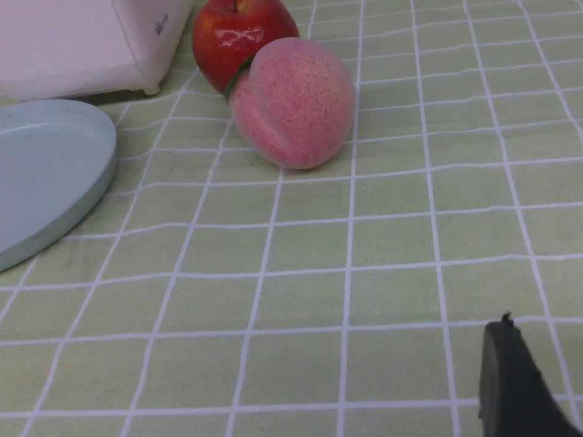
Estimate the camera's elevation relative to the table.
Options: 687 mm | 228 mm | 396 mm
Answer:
228 mm
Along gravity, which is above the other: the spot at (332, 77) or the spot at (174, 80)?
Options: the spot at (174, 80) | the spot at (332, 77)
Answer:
the spot at (332, 77)
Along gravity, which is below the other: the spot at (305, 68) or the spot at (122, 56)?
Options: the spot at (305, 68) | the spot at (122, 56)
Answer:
the spot at (122, 56)
